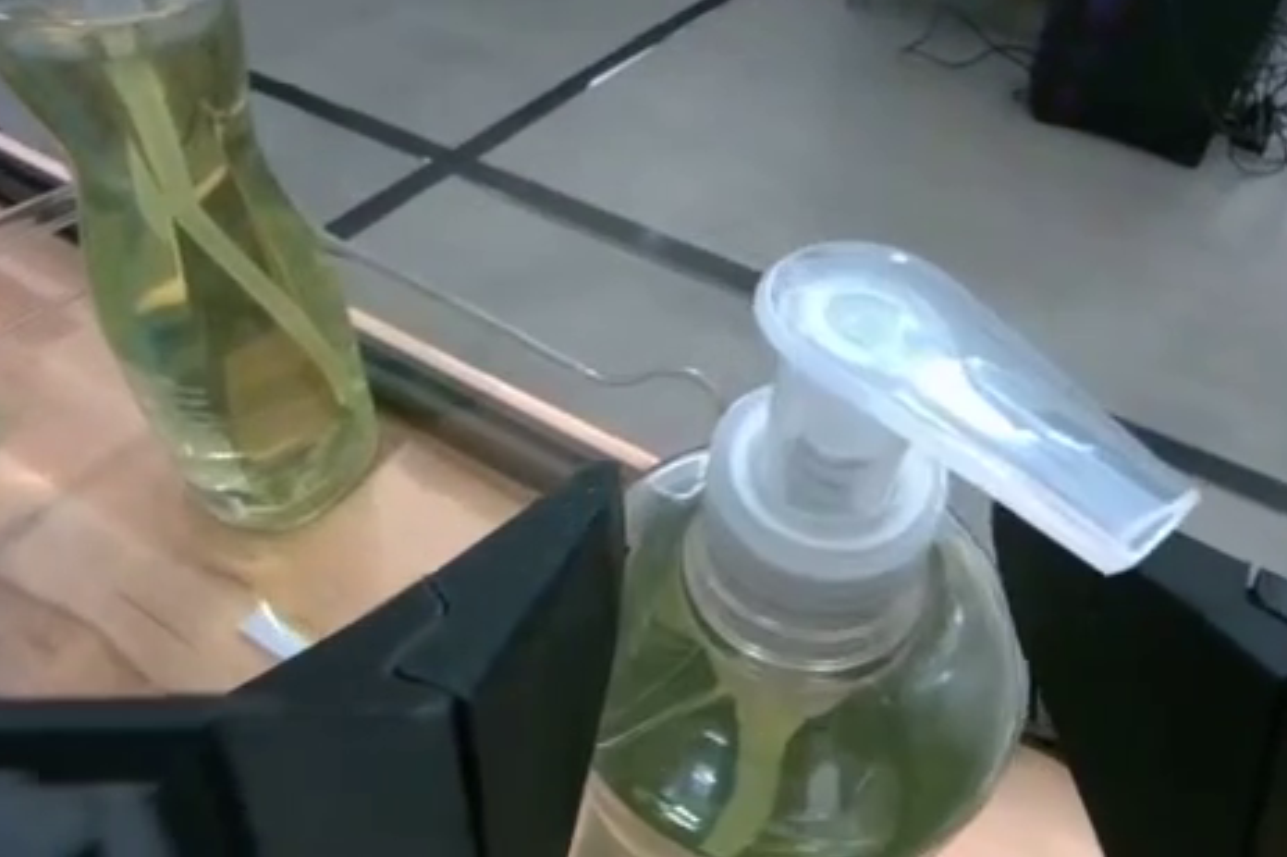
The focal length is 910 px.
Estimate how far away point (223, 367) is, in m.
0.29
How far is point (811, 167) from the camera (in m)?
2.15
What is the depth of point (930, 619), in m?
0.10
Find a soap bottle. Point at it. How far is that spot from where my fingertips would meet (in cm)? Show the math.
Where the fingertips would meet: at (832, 512), depth ≈ 10.9 cm
Soap bottle: at (814, 711), depth ≈ 10.0 cm
Ahead = object depth − fingertip depth = 10.0 − 10.9 = -0.9 cm
Right of the fingertips ≈ -0.3 cm
Down from the fingertips ≈ 2.1 cm
Total distance = √(ahead² + right² + down²) = √((-0.9)² + (-0.3)² + 2.1²) = 2.3 cm
